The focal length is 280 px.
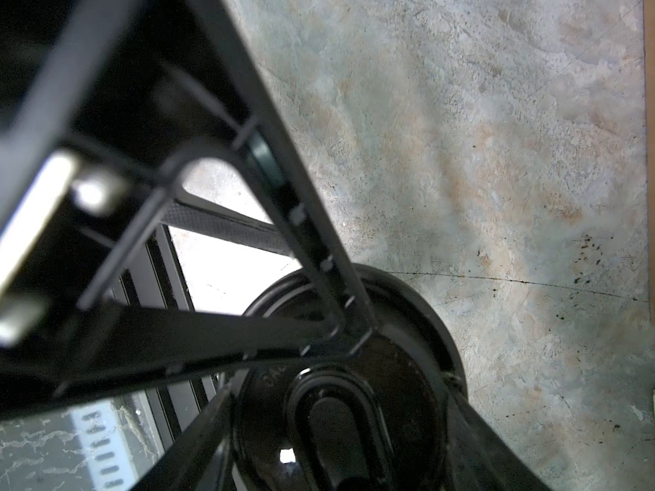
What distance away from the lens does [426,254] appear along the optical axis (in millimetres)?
196

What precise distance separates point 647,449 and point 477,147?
22.9cm

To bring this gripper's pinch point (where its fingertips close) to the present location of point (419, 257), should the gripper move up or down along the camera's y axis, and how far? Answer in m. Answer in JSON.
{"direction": "up", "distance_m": 0.041}

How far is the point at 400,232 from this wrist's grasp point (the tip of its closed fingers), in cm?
12.8

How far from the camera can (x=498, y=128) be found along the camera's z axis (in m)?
0.186

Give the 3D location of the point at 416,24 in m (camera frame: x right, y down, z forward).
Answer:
(0.062, -0.144, 0.188)

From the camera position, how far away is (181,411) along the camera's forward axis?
0.735ft

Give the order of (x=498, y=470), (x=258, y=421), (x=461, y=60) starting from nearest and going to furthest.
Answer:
(x=498, y=470)
(x=258, y=421)
(x=461, y=60)

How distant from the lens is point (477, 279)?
19.3 cm

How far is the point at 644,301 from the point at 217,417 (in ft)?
0.871

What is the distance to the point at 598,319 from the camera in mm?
185

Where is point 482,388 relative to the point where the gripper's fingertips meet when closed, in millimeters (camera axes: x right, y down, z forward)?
(110, 47, 102)

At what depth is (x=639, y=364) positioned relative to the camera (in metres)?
0.184

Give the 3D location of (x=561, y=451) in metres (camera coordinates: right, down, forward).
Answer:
(0.166, 0.137, 0.193)

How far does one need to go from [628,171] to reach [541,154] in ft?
0.186

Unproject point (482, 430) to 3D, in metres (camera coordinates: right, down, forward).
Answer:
(0.037, 0.041, 0.066)

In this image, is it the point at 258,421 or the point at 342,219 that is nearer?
the point at 258,421

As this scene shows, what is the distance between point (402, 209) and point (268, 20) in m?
0.161

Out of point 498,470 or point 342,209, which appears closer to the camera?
point 498,470

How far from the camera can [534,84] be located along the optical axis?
18.1cm

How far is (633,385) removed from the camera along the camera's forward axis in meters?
0.185

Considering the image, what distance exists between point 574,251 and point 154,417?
1.090 feet

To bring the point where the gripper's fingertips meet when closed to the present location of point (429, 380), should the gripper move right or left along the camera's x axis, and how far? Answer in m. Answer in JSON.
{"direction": "right", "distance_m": 0.027}

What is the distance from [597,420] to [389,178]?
215mm

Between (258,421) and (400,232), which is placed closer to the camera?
(258,421)

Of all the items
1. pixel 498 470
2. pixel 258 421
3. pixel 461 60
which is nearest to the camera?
pixel 498 470

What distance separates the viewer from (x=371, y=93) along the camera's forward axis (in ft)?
0.637
